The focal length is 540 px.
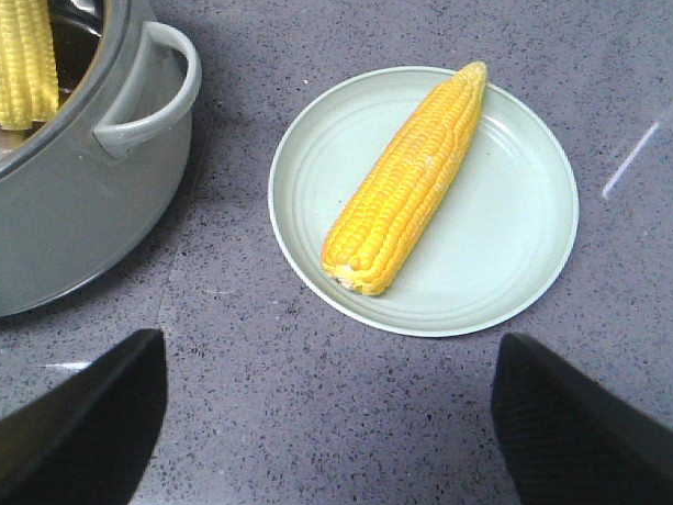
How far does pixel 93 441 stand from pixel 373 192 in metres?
0.248

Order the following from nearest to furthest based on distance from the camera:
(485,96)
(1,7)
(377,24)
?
1. (1,7)
2. (485,96)
3. (377,24)

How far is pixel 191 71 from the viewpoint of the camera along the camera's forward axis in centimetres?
26.5

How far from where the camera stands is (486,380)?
0.328 meters

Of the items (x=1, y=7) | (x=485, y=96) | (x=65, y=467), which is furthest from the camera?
(x=485, y=96)

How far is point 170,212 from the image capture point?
1.229 feet

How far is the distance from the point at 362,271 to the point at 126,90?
6.02 inches

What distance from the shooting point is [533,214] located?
0.353 m

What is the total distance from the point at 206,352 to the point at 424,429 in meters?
0.136

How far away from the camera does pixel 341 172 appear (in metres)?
0.376

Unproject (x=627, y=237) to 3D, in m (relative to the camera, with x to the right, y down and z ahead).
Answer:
(0.192, -0.010, 0.365)

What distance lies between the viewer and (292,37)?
43.8cm

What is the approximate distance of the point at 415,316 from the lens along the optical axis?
0.328 meters

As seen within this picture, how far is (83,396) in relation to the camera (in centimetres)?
8.8

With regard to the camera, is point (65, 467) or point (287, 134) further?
point (287, 134)

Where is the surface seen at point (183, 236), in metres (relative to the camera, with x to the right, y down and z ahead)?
(-0.102, -0.011, 0.367)

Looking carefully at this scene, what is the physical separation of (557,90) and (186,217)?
0.948 ft

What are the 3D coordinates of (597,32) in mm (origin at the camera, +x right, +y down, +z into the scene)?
(208, -176, 437)

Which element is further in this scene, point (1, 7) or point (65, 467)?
point (1, 7)

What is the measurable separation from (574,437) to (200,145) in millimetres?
353

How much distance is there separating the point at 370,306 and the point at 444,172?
92 mm

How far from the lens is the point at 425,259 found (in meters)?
0.349
